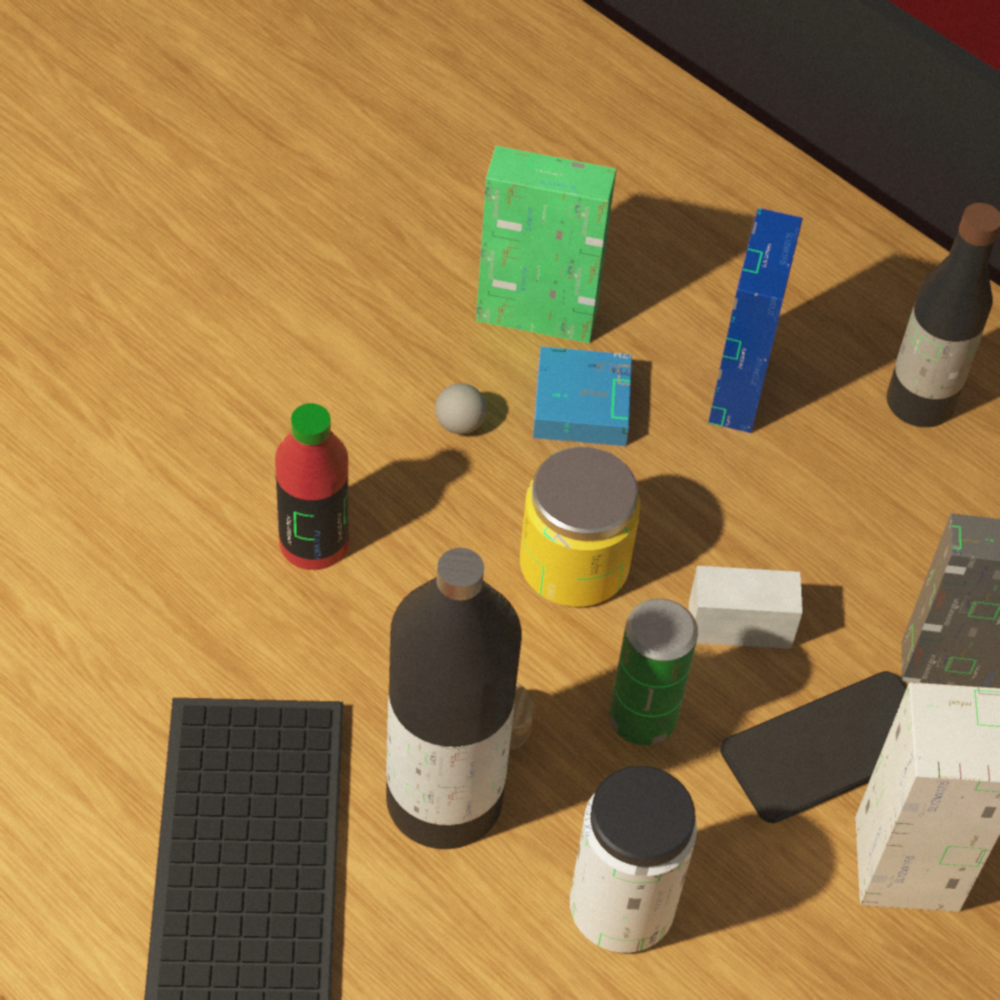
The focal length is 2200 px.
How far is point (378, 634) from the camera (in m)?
1.74
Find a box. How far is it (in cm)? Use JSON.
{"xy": [754, 319], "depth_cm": 175.6}
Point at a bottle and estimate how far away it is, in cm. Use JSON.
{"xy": [451, 704], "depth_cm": 145.8}
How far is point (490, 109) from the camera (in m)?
2.08
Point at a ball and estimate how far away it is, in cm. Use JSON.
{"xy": [460, 408], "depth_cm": 182.2}
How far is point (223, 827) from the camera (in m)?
1.62
